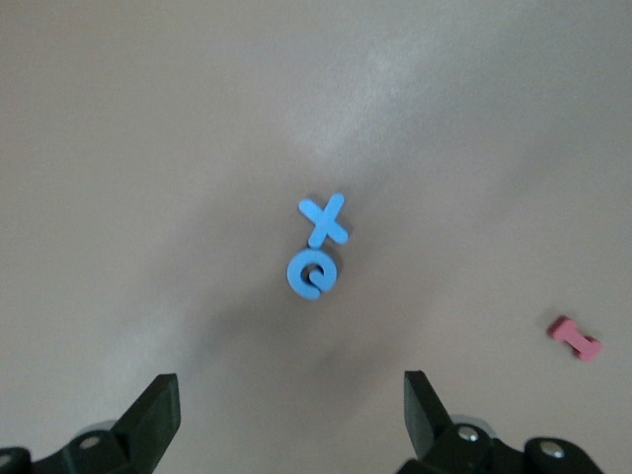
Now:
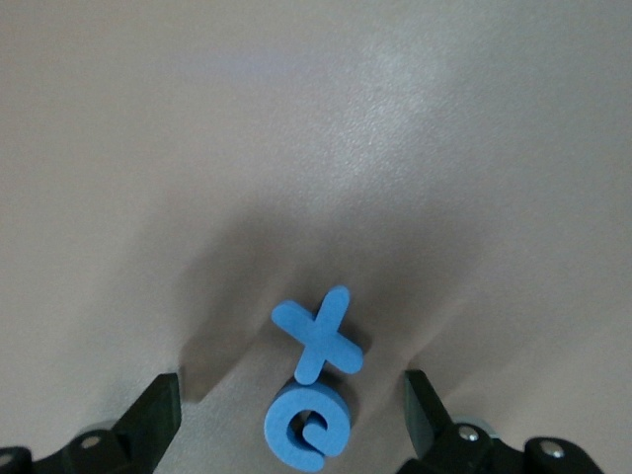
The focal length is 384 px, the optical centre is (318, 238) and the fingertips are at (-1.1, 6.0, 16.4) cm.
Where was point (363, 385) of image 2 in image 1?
[347, 255]
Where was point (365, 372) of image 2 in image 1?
[349, 248]
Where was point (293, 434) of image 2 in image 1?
[304, 277]
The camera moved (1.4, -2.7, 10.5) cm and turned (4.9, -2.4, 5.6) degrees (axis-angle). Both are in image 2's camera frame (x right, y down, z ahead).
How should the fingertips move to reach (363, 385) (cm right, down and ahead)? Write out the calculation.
Match in image 1: (347, 255)
Lens distortion: small
Corrected for the turn = (347, 255) rotated by (-4.9, 2.4, -5.6) degrees = (367, 284)
Disparity in y = 284 - 385 = -101 px
Pixels from centre = 284 - 238 = 46 px
Depth = (focal length * move down - pixels from centre * move ahead) / disparity = (384 * (-2.7) - 46 * 10.5) / (-101) = (-1036.8 - 483) / (-101) = -1519.8 / (-101) = 15.0 cm
Right of the camera = (x - centre x) * depth / focal length = (363 - 318) * 15.0 / 384 = 1.8 cm
Down from the camera = (y - centre y) * depth / focal length = (385 - 238) * 15.0 / 384 = 5.7 cm
Offset = (right, down, depth) - fingertips = (1.8, 5.7, 15.0) - (-1.1, 6.0, 16.4) = (2.9, -0.3, -1.4) cm
Between the fingers? maybe
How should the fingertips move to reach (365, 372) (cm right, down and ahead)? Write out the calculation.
Match in image 1: (349, 248)
Lens distortion: small
Corrected for the turn = (349, 248) rotated by (-4.9, 2.4, -5.6) degrees = (368, 277)
Disparity in y = 277 - 372 = -95 px
Pixels from centre = 277 - 238 = 39 px
Depth = (focal length * move down - pixels from centre * move ahead) / disparity = (384 * (-2.7) - 39 * 10.5) / (-95) = (-1036.8 - 409.5) / (-95) = -1446.3 / (-95) = 15.2 cm
Right of the camera = (x - centre x) * depth / focal length = (365 - 318) * 15.2 / 384 = 1.9 cm
Down from the camera = (y - centre y) * depth / focal length = (372 - 238) * 15.2 / 384 = 5.3 cm
Offset = (right, down, depth) - fingertips = (1.9, 5.3, 15.2) - (-1.1, 6.0, 16.4) = (3.0, -0.7, -1.2) cm
Between the fingers? maybe
